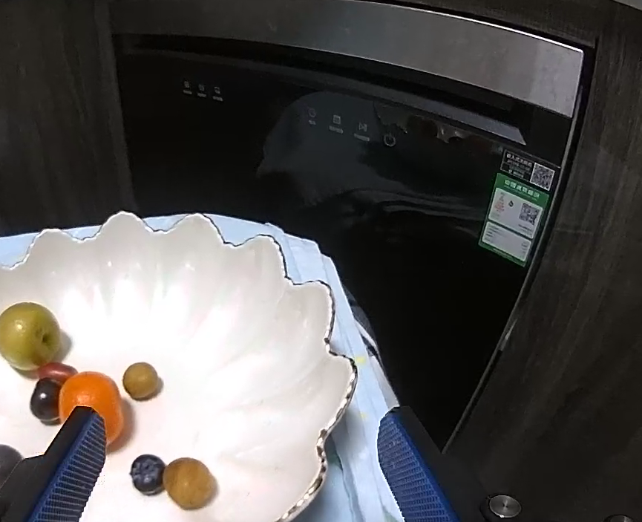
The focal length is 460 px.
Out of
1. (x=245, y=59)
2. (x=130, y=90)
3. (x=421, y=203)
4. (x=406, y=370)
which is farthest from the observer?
(x=130, y=90)

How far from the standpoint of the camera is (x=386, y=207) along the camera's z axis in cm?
41.5

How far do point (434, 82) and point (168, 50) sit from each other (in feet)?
1.137

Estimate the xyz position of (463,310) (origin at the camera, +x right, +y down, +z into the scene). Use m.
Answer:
(0.132, 0.044, 0.405)

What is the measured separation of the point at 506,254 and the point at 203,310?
0.791 feet

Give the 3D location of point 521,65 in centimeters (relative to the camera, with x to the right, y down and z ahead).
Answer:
(14.4, -13.5, 27.6)

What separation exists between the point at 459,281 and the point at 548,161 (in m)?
0.140

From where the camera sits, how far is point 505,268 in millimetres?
359

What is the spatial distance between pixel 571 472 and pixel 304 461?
1.142 feet

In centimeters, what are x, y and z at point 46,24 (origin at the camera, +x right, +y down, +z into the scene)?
(-36.9, -34.8, 49.7)

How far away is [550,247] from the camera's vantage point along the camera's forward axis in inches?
12.73

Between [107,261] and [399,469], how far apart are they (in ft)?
0.952

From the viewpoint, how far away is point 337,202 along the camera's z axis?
45.2 cm

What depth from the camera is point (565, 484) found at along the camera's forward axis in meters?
0.387

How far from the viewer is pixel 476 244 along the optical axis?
0.368 m

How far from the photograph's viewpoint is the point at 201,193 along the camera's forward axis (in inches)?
23.29

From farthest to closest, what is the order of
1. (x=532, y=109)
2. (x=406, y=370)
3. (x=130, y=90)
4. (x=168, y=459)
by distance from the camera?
(x=130, y=90)
(x=406, y=370)
(x=532, y=109)
(x=168, y=459)

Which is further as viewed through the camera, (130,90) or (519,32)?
(130,90)

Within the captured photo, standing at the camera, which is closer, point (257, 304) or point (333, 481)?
point (333, 481)

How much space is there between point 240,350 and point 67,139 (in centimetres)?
52.2

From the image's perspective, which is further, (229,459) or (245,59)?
(245,59)

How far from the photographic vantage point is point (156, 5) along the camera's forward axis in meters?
0.471

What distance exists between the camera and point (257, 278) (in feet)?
0.978
